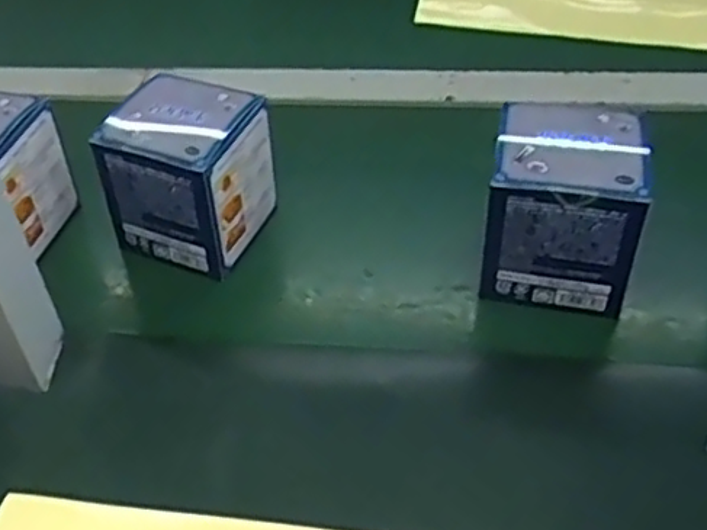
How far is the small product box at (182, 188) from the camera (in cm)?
52.1
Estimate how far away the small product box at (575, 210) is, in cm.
47.7
